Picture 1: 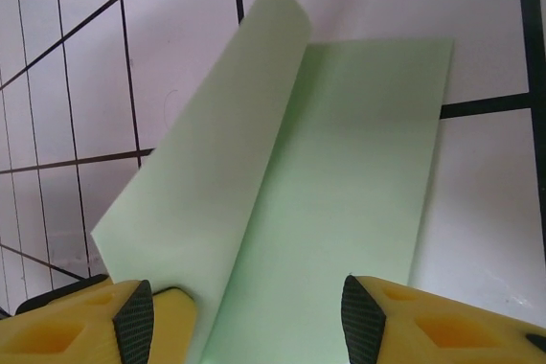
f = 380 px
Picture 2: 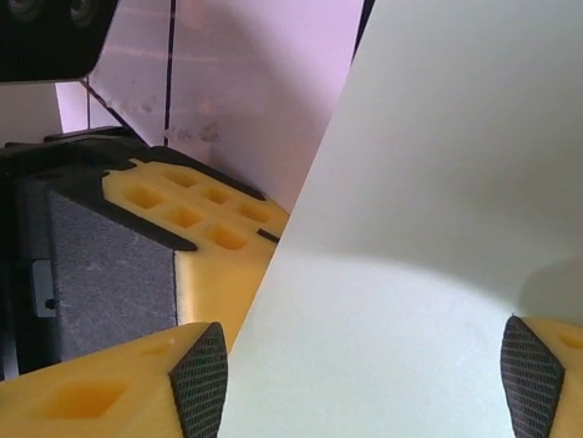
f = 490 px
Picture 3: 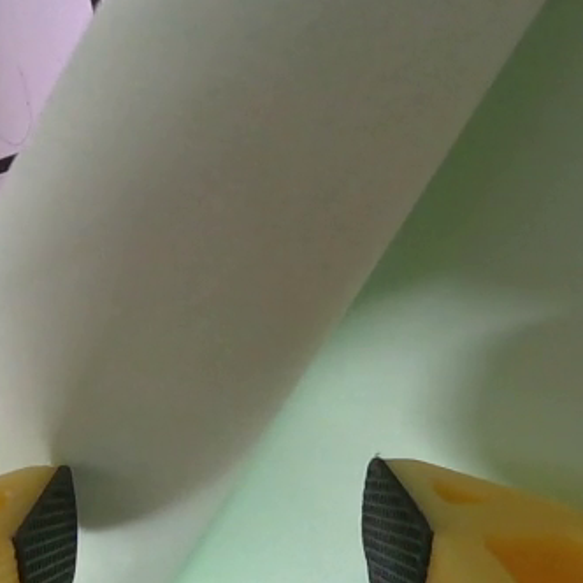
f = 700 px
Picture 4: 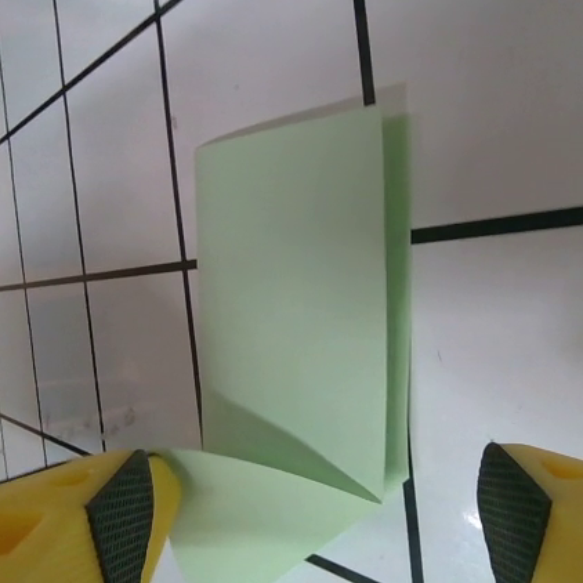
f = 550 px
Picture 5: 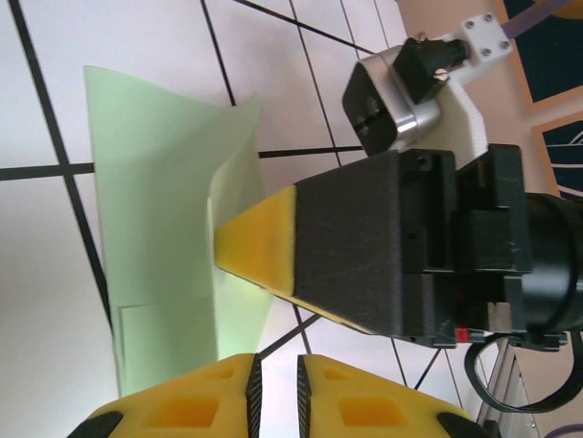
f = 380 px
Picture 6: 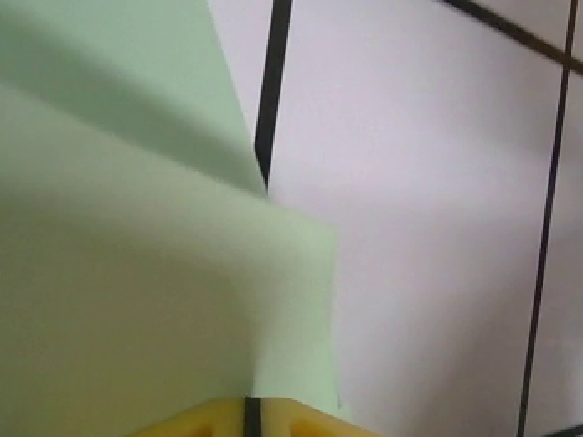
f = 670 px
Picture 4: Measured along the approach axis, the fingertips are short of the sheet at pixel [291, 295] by 3 inches.
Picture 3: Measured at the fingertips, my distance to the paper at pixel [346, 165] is 2 inches.
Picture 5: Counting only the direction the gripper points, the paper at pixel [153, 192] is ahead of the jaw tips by 3 inches.
